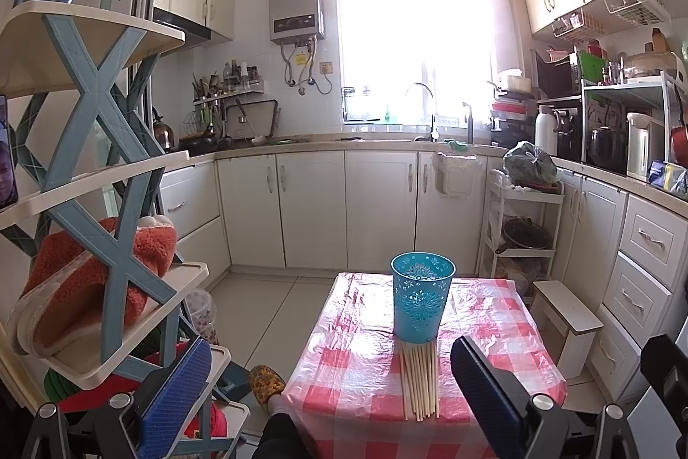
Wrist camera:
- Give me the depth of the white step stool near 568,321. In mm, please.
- 800 millimeters
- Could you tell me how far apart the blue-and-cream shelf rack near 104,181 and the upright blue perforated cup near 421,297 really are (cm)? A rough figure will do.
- 52 centimeters
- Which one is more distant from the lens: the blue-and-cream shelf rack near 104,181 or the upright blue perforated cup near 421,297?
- The upright blue perforated cup
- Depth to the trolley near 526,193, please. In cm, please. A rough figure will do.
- 109 centimeters
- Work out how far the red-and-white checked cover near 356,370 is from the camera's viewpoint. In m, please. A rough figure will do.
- 0.52 meters
